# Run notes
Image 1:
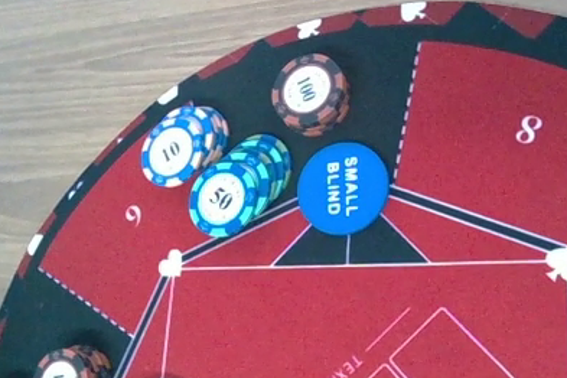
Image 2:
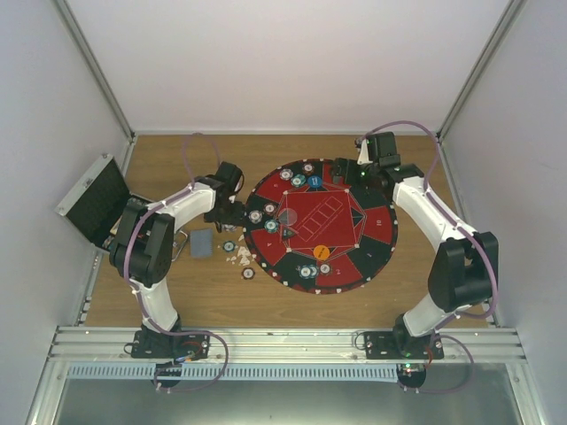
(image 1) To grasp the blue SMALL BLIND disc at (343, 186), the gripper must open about 48 mm.
